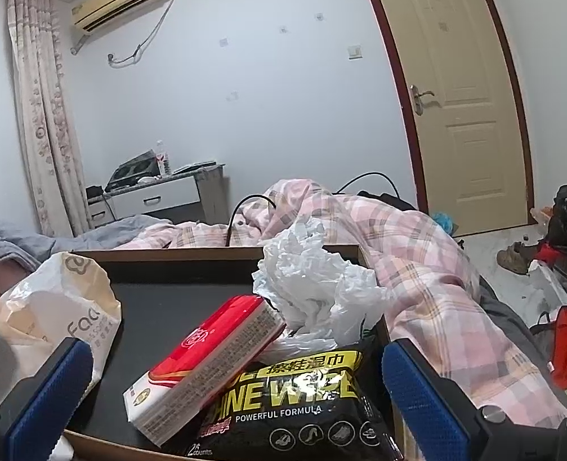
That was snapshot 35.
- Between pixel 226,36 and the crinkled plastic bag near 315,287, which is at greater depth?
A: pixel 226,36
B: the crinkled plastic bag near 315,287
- A
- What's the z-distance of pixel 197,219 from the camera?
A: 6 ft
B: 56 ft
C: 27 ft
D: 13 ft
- A
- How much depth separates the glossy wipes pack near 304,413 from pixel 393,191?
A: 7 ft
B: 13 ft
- A
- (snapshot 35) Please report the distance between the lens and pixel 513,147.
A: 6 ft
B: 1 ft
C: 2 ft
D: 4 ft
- A
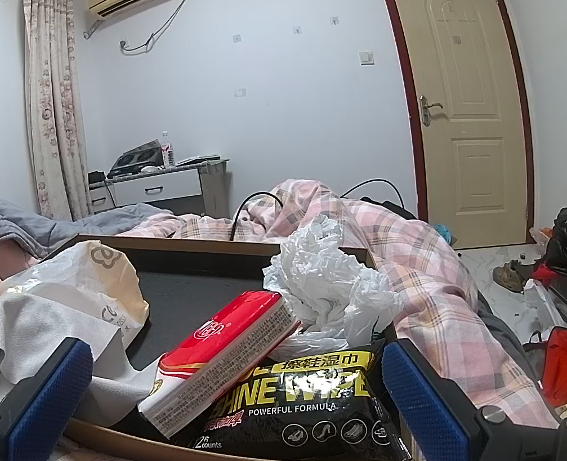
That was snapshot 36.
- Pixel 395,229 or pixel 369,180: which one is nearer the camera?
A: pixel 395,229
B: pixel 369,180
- A
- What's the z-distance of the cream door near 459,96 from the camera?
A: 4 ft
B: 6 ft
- B
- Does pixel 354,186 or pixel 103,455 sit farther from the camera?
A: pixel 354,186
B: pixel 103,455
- A
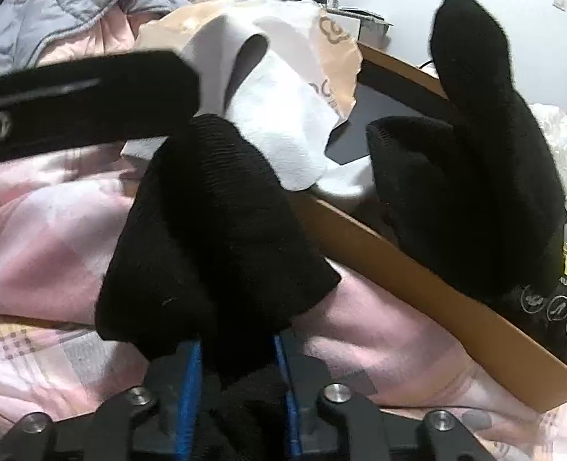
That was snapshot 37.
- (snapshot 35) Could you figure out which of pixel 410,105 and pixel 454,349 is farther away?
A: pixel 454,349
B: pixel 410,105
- B
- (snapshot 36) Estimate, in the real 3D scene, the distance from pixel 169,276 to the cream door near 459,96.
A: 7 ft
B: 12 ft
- A
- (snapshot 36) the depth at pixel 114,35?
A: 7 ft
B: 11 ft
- A
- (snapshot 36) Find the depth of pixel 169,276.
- 1 ft
